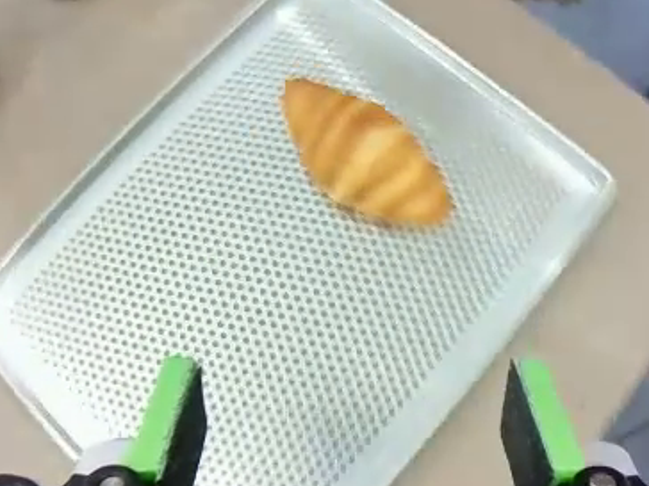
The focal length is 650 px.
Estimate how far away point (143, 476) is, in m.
0.100
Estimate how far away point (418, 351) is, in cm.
42.9
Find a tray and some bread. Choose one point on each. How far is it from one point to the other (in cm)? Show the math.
Tray: at (232, 323), depth ≈ 43.3 cm
Bread: at (368, 155), depth ≈ 42.1 cm
Difference in the image plane ≈ 14.7 cm
Depth difference = 43.3 − 42.1 = 1.2 cm
Total distance = √(difference in the image plane² + depth difference²) = √(14.7² + 1.2²) = 14.7 cm
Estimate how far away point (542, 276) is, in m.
0.445
